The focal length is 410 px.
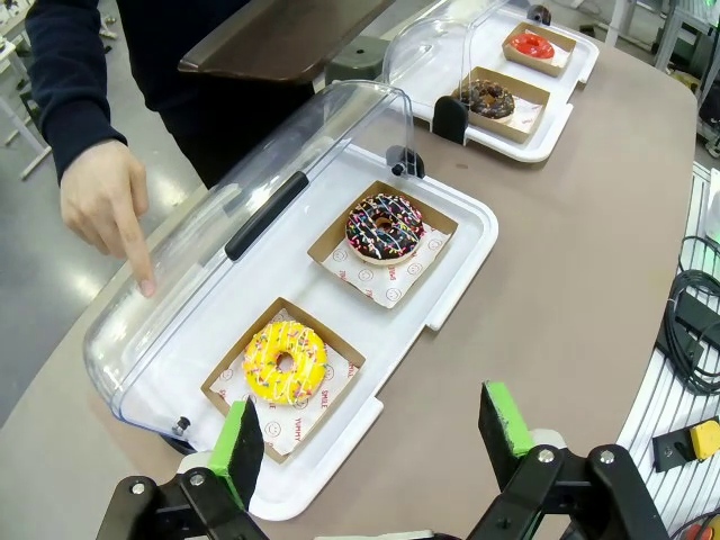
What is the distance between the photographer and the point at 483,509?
14.49 inches

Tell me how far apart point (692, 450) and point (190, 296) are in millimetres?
730

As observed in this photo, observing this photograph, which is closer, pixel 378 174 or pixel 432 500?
pixel 432 500

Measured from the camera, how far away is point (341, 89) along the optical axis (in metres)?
0.417

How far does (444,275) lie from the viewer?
18.93 inches

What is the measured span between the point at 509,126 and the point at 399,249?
277mm

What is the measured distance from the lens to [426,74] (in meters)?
0.673

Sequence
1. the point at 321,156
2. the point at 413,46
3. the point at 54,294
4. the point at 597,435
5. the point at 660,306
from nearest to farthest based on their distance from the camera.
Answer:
the point at 321,156, the point at 597,435, the point at 660,306, the point at 413,46, the point at 54,294

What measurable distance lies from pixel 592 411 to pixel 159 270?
482mm

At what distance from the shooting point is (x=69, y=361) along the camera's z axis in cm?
146.4

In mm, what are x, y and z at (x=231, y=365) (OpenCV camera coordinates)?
(-149, 104, 449)

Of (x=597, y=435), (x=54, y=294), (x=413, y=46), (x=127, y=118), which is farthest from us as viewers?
(x=127, y=118)

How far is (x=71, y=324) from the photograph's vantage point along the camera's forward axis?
156.1 cm

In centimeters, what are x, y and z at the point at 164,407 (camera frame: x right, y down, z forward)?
(-23.7, 16.1, 43.9)

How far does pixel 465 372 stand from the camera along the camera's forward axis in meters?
0.439

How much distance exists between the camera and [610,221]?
507 millimetres

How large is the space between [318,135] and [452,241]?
219 millimetres

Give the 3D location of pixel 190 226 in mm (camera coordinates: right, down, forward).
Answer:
(-159, -46, 359)

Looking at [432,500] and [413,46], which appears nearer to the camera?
[432,500]

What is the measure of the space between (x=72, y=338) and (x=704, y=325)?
2.166 meters

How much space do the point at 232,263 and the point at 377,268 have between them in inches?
8.47

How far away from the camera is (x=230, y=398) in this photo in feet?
1.438

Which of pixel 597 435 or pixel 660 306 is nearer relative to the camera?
pixel 597 435
